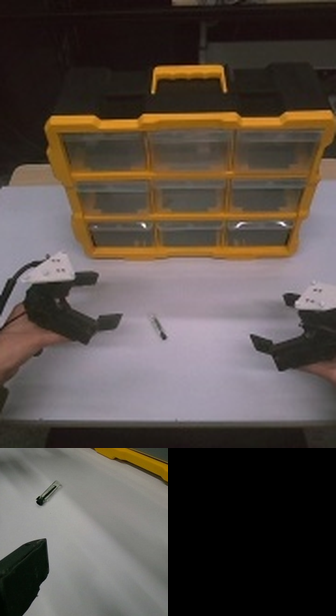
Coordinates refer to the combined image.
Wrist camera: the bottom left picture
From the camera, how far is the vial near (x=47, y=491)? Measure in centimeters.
about 24.1 centimeters

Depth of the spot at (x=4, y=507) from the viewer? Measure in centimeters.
about 24.9 centimeters

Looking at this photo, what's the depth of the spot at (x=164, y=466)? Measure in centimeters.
about 20.5 centimeters

